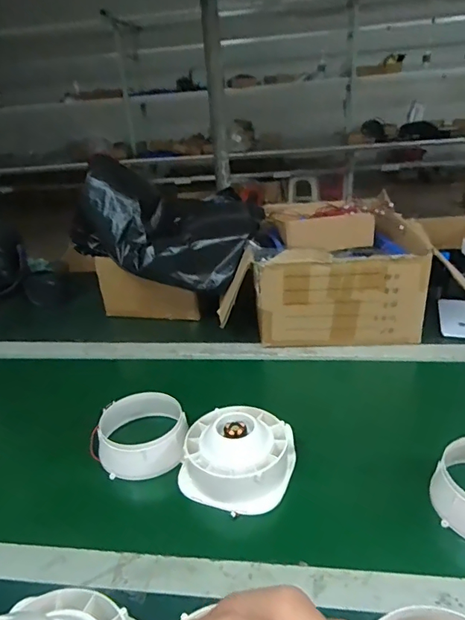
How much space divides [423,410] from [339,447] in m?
0.150

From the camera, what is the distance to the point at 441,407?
739mm

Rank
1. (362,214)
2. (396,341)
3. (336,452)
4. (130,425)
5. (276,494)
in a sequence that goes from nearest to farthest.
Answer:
(276,494) → (130,425) → (336,452) → (396,341) → (362,214)

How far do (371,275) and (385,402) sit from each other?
0.215 metres

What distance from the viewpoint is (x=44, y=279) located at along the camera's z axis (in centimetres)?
116.5

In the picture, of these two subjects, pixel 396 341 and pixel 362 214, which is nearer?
pixel 396 341

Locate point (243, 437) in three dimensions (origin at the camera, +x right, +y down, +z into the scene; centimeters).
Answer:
(1.3, 15.7, 55.8)

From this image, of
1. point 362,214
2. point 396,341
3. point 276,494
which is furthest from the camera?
point 362,214

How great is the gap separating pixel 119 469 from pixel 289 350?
14.74 inches

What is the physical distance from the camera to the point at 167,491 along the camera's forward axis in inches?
23.75

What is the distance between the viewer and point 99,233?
873 mm

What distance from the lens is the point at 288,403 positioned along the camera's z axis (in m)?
0.790

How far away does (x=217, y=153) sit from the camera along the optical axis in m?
2.386

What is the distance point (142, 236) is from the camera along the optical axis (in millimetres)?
849

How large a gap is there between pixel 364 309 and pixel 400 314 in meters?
0.063

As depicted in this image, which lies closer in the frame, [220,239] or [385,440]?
[385,440]

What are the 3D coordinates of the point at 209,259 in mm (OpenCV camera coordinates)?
(-44, -97, 877)

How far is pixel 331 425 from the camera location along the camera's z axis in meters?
0.767

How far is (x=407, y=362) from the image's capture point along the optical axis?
0.777m

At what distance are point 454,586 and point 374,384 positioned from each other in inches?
14.75

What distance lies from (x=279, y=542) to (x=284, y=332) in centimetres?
33.8

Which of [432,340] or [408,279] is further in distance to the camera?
[432,340]

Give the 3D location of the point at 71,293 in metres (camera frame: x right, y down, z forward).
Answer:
(-0.426, -0.044, 1.205)
